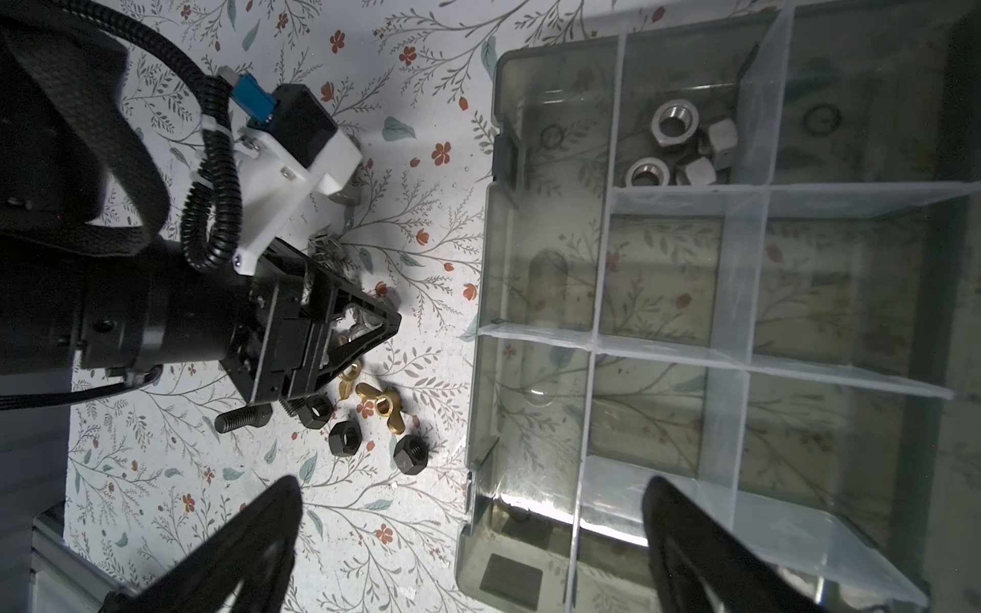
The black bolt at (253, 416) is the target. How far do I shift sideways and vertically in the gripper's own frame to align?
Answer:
It's 20 cm left and 14 cm down.
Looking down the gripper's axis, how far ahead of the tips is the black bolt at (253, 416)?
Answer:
17 cm along the approach axis.
